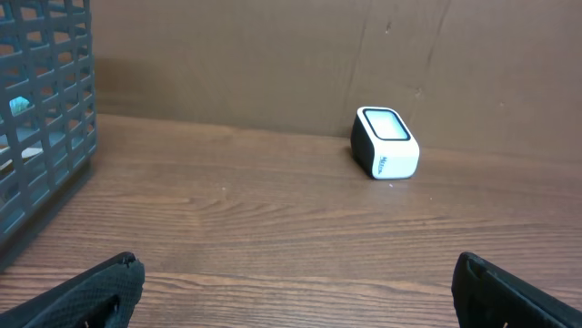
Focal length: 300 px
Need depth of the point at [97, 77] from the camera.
57.2 centimeters

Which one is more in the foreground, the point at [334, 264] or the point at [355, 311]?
the point at [355, 311]

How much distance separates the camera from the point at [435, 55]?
57.4 centimeters

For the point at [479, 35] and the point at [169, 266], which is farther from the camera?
the point at [479, 35]

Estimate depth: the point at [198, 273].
29.2 centimeters

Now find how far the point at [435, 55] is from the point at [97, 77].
66.1 centimeters

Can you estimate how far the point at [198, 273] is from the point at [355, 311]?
15.6 centimeters

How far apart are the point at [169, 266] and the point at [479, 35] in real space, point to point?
65.0 centimeters

